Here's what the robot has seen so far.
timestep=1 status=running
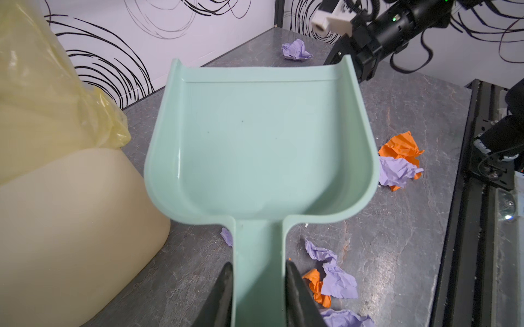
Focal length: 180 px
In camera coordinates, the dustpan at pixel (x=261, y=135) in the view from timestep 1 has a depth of fourteen centimetres.
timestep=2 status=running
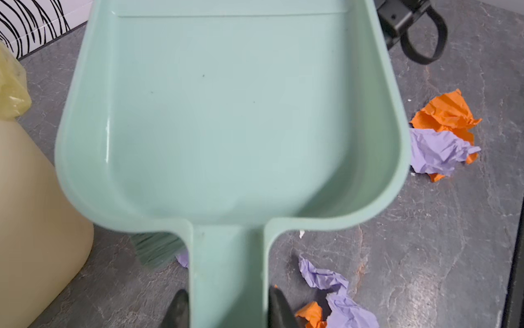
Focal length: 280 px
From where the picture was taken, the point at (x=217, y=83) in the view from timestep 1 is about fifteen centimetres away.
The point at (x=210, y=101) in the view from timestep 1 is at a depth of fifteen centimetres.
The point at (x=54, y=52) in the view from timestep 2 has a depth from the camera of forty-three centimetres.
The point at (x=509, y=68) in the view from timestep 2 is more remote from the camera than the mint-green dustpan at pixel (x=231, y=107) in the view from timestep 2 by thirty-six centimetres.
